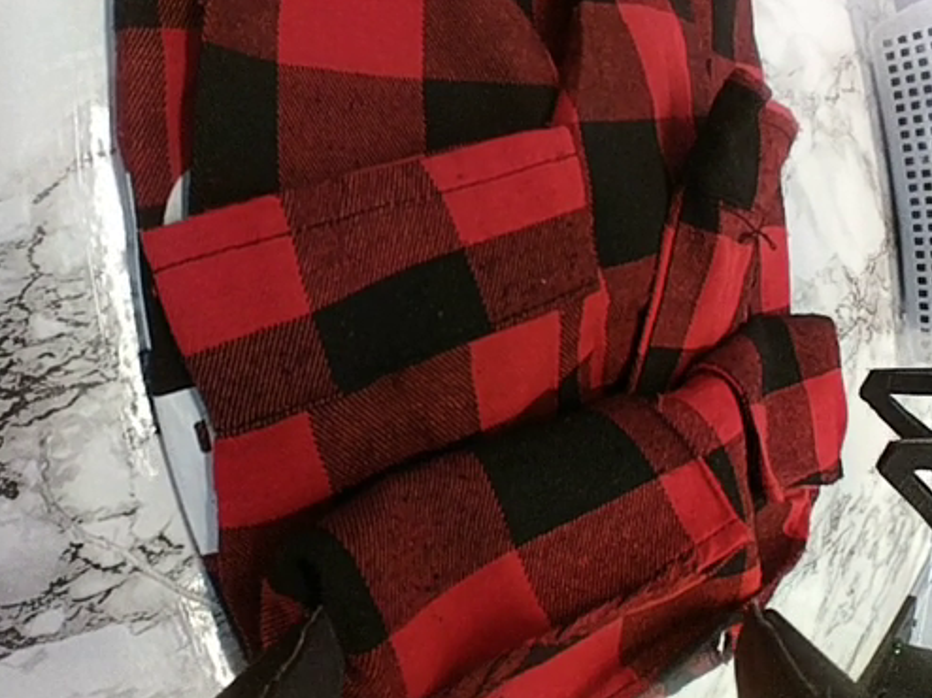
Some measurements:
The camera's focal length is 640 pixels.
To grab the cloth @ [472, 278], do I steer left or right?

left

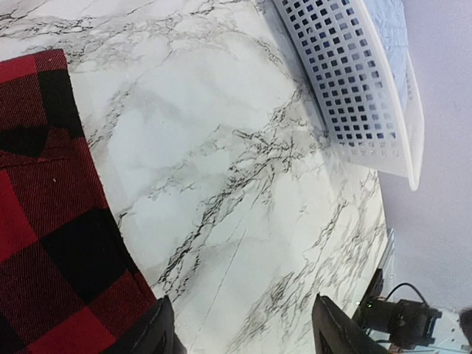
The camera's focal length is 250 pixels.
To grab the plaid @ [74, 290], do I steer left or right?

left

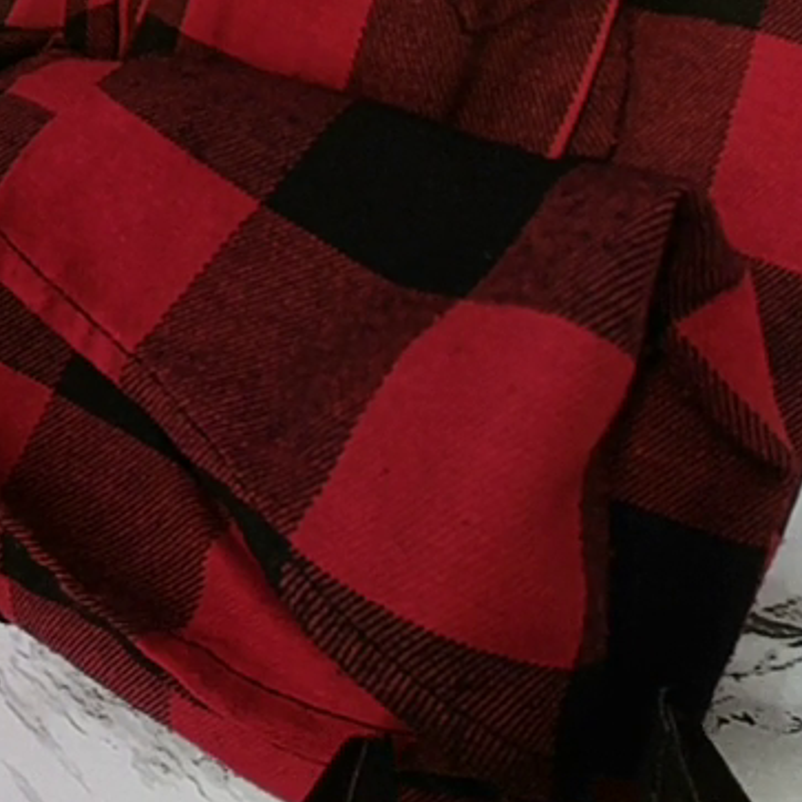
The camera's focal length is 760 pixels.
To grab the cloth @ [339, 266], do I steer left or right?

left

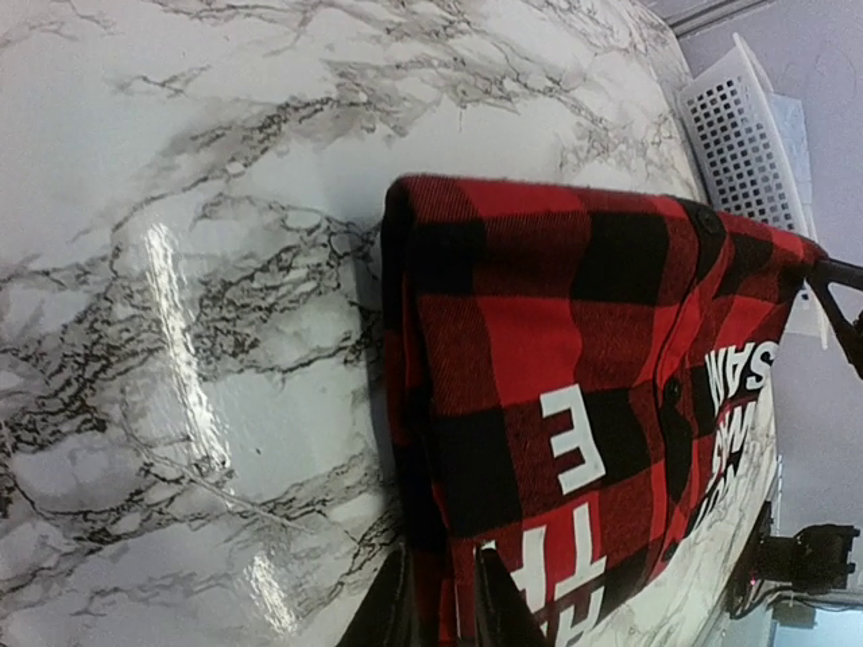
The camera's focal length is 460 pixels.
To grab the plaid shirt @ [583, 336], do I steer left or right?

right

